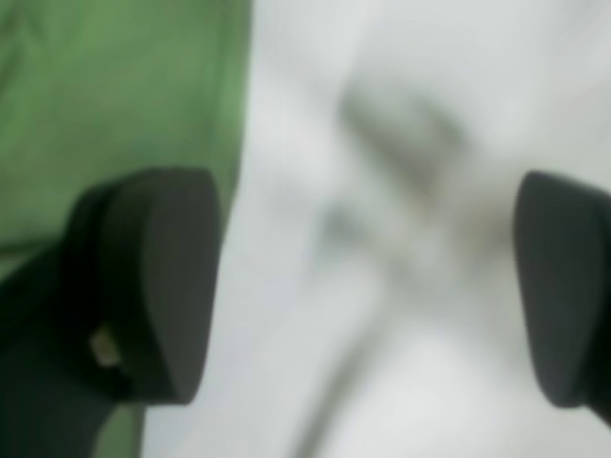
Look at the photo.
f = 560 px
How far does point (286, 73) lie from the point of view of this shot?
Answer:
19.8 centimetres
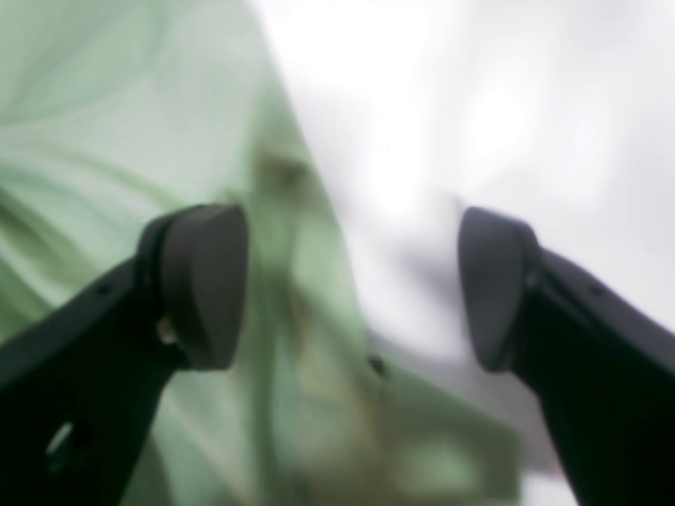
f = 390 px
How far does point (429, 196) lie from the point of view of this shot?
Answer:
11.7 centimetres
